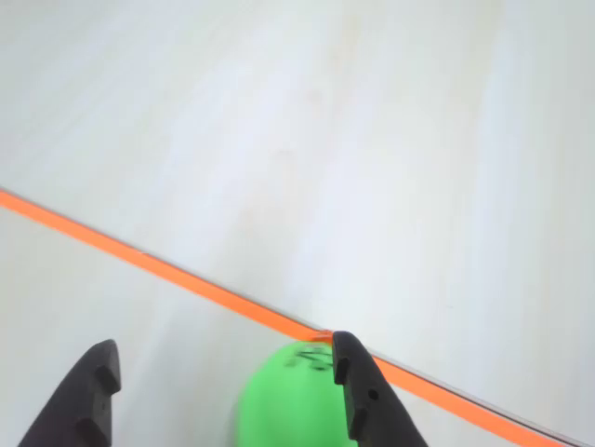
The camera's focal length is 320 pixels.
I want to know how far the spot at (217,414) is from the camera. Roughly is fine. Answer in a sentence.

Looking through the camera, the spot at (217,414) is about 15 cm away.

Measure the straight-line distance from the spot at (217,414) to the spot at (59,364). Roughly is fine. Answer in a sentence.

The actual distance between the spot at (217,414) and the spot at (59,364) is close to 9 cm.

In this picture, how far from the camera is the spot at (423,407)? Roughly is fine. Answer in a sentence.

From the lens, the spot at (423,407) is about 15 cm away.

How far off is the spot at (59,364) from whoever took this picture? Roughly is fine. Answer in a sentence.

The camera is separated from the spot at (59,364) by 16 cm.

